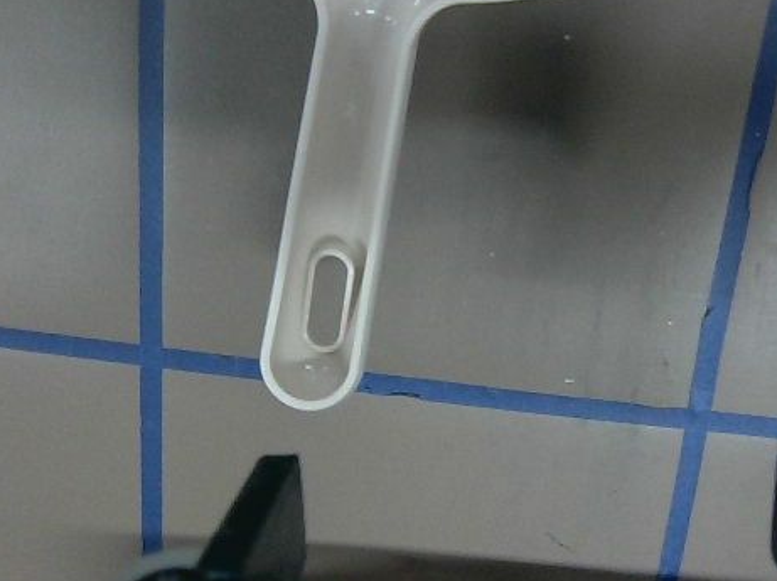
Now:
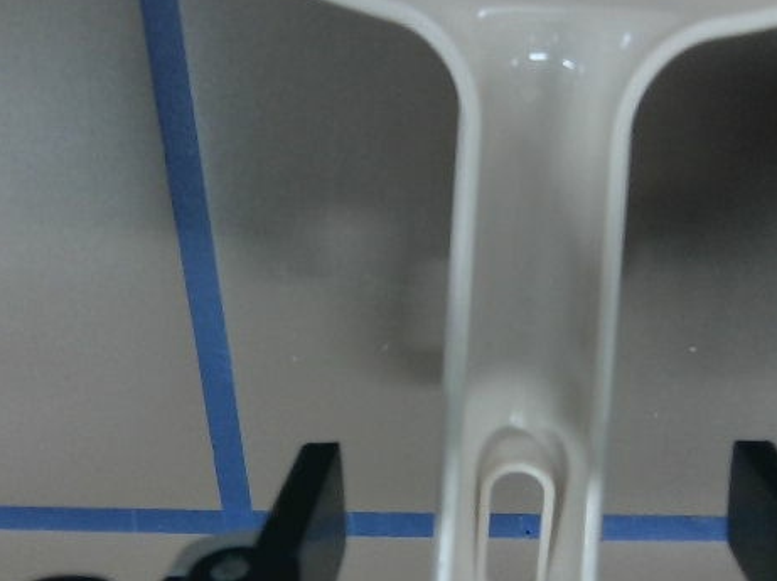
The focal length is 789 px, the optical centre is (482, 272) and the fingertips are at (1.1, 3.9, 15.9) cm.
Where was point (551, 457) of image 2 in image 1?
[356, 254]
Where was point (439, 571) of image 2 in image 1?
[269, 314]
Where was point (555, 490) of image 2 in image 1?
[355, 273]
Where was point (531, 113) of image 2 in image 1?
[361, 44]
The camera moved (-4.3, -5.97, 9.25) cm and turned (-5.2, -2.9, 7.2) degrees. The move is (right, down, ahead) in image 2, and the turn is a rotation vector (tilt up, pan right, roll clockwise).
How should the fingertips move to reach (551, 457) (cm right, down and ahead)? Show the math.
Match in image 1: (356, 254)
Lens distortion: small
Without the rotation = (356, 254) rotated by (5.2, 2.9, -7.2) degrees = (390, 196)
Disparity in y = 196 - 457 = -261 px
Pixels from centre = 196 - 272 = -76 px
Depth = (focal length * move down - pixels from centre * move ahead) / disparity = (789 * (-5.97) - (-76) * 9.25) / (-261) = (-4710.33 - (-703)) / (-261) = -4007.33 / (-261) = 15.4 cm
Right of the camera = (x - centre x) * depth / focal length = (551 - 482) * 15.4 / 789 = 1.3 cm
Down from the camera = (y - centre y) * depth / focal length = (457 - 272) * 15.4 / 789 = 3.6 cm
From the fingertips = (right, down, depth) - fingertips = (1.3, 3.6, 15.4) - (1.1, 3.9, 15.9) = (0.2, -0.3, -0.5) cm
Is that point where the fingertips would close? yes
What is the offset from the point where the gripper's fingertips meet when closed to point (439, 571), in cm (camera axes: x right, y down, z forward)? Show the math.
Match in image 1: (269, 314)
Lens distortion: small
Without the rotation = (269, 314) rotated by (5.2, 2.9, -7.2) degrees = (314, 266)
Disparity in y = 266 - 571 = -305 px
Pixels from centre = 266 - 272 = -6 px
Depth = (focal length * move down - pixels from centre * move ahead) / disparity = (789 * (-5.97) - (-6) * 9.25) / (-305) = (-4710.33 - (-55.5)) / (-305) = -4654.83 / (-305) = 15.3 cm
Right of the camera = (x - centre x) * depth / focal length = (439 - 482) * 15.3 / 789 = -0.8 cm
Down from the camera = (y - centre y) * depth / focal length = (571 - 272) * 15.3 / 789 = 5.8 cm
From the fingertips = (right, down, depth) - fingertips = (-0.8, 5.8, 15.3) - (1.1, 3.9, 15.9) = (-1.9, 1.9, -0.6) cm
Is that point where the fingertips would close? maybe
